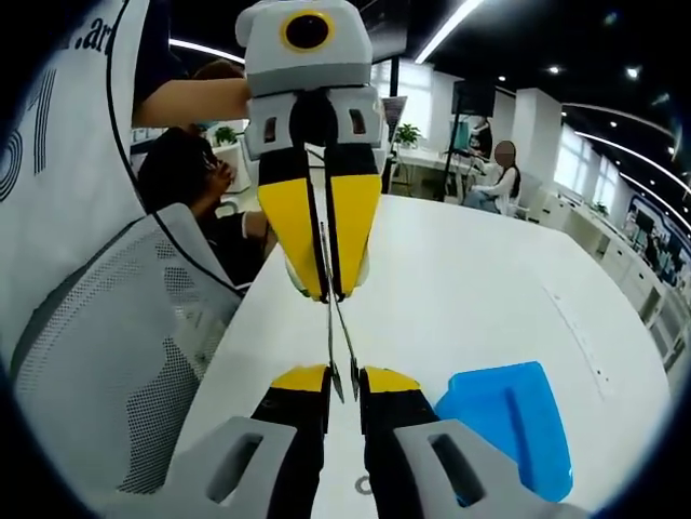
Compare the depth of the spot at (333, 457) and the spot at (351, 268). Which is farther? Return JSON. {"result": "spot at (333, 457)"}
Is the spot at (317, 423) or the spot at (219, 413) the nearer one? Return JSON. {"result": "spot at (317, 423)"}
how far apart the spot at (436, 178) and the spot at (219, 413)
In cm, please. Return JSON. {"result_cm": 245.6}
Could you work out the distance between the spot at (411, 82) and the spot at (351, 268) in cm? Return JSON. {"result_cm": 463.6}
